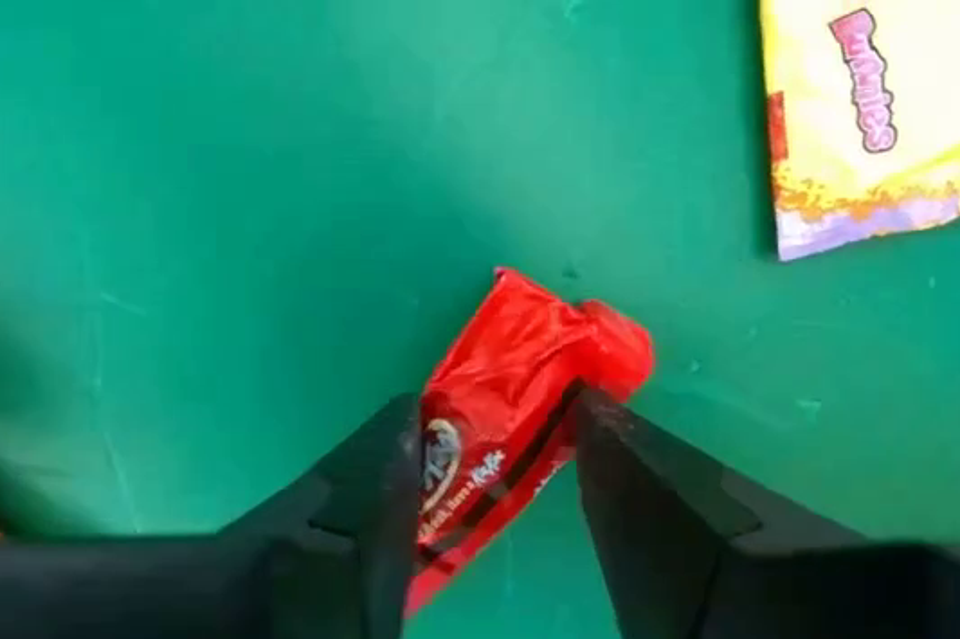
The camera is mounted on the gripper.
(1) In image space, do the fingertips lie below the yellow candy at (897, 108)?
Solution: Yes.
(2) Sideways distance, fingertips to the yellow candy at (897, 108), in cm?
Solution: Right 6.7 centimetres.
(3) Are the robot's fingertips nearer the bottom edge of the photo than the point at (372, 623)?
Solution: No.
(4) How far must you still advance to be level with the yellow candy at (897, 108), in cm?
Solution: 0.9 centimetres.
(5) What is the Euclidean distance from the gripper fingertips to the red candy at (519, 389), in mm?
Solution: 14 millimetres.
